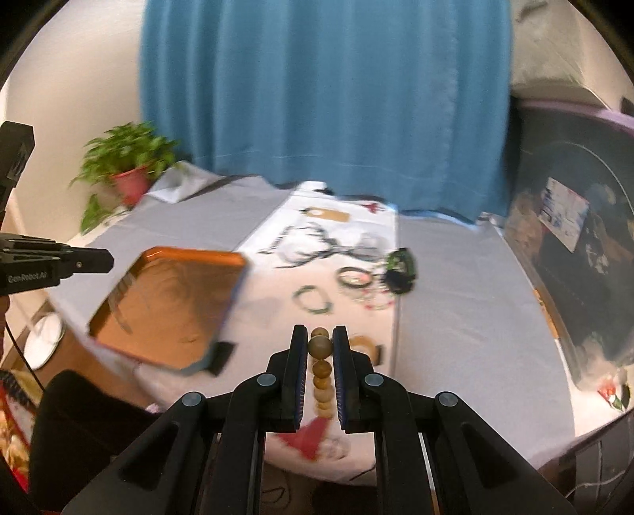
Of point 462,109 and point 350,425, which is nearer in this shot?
point 350,425

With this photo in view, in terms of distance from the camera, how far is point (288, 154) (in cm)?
67.5

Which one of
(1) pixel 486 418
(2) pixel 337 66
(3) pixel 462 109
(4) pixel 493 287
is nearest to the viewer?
(1) pixel 486 418

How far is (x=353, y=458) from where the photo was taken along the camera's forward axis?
0.624 ft

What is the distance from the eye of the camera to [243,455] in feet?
0.141

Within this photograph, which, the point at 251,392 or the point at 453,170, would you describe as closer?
the point at 251,392

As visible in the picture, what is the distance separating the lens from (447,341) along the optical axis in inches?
12.15

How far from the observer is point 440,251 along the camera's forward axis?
50.2 cm

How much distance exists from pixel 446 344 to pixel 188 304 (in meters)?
0.395

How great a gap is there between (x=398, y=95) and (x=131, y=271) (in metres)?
0.723

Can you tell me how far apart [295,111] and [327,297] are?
0.549 metres

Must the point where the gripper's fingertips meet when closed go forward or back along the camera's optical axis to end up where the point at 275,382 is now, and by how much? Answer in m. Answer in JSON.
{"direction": "back", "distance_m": 0.055}

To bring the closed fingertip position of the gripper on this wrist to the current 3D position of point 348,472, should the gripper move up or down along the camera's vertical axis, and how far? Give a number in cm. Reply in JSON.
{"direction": "down", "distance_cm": 17.1}

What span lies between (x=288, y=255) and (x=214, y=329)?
0.681ft

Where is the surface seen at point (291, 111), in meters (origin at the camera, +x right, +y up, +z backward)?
(-0.074, 0.449, -0.594)

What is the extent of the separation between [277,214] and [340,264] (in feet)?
0.826

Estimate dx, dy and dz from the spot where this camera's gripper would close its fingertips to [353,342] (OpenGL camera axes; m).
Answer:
(0.046, -0.062, -0.181)

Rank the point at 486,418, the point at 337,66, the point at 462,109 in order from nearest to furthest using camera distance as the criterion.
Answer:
the point at 486,418 < the point at 462,109 < the point at 337,66

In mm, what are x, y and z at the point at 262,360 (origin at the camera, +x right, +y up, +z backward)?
(-68, -114, -282)

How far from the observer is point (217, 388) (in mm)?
244

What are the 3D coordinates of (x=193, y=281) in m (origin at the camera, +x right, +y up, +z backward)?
(-0.217, -0.024, -0.388)

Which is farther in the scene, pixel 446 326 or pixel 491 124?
pixel 491 124

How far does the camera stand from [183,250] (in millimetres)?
440

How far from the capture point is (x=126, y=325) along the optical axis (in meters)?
0.296

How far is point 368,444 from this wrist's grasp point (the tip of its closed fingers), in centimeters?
17.0

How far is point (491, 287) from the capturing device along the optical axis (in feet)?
1.323

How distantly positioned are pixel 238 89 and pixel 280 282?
2.091 ft
